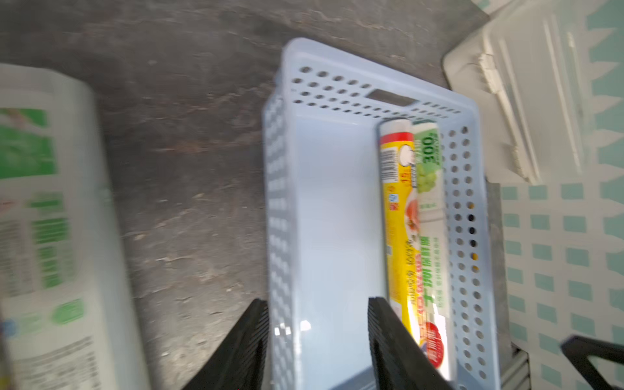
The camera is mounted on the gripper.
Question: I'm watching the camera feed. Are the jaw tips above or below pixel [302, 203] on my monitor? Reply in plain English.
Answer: In the camera image, the jaw tips are below pixel [302, 203].

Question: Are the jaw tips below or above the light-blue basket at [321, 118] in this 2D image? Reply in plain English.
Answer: In the 2D image, the jaw tips are below the light-blue basket at [321, 118].

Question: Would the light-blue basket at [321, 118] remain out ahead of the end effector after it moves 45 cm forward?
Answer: No.

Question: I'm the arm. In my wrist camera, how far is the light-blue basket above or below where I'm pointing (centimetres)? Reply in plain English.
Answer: Estimate: 4.5 cm up.

